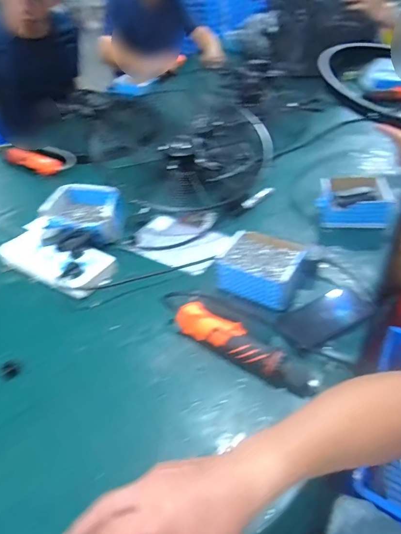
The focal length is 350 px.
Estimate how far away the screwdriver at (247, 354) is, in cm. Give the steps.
Edge pixels: (178, 308), (319, 390)
Real size across the line of sight ≈ 25.2 cm
Apparent size = sqrt((319 - 178)^2 + (390 - 308)^2) = 163 px
Depth = focal length * real size / apparent size = 350 * 25.2 / 163 = 54.1 cm
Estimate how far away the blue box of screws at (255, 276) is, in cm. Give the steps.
Edge pixels: (215, 263), (298, 285)
Real size across the line of sight ≈ 16.2 cm
Apparent size = sqrt((298 - 215)^2 + (285 - 263)^2) = 86 px
Depth = focal length * real size / apparent size = 350 * 16.2 / 86 = 65.9 cm
